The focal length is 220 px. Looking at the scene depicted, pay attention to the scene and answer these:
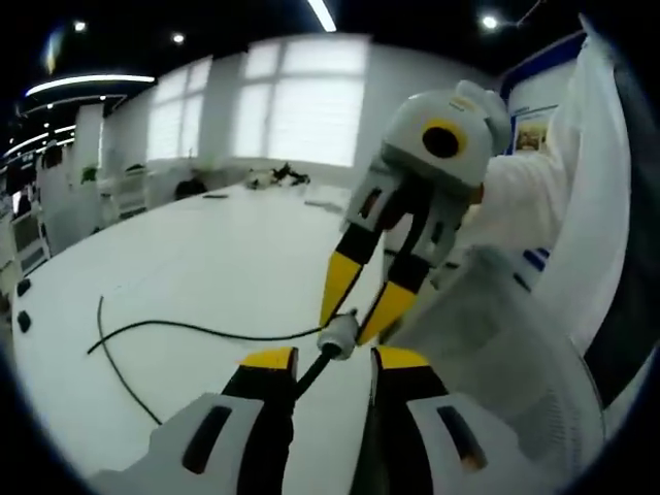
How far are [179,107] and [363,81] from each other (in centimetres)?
276.6

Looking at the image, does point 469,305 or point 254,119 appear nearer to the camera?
point 469,305

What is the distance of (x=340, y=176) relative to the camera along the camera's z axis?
236.6cm

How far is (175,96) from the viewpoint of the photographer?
2137 millimetres

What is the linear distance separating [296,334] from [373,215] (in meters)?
0.301

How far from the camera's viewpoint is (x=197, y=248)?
597 millimetres

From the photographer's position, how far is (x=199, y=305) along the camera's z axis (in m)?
0.382

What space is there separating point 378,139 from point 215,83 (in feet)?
7.942

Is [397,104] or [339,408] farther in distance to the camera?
[397,104]

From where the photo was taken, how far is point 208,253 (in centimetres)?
58.3

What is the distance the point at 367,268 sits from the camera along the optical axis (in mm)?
639

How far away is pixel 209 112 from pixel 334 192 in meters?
2.307

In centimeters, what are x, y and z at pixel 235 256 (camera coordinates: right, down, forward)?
(-28.3, 1.8, 59.1)

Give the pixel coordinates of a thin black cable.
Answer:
[205,330]

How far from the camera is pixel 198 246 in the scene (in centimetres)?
60.3

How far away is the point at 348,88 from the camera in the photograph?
1.922 metres

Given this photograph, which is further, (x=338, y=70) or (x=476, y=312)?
(x=338, y=70)

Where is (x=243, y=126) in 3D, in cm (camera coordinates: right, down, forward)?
(-112.2, -155.6, 226.9)
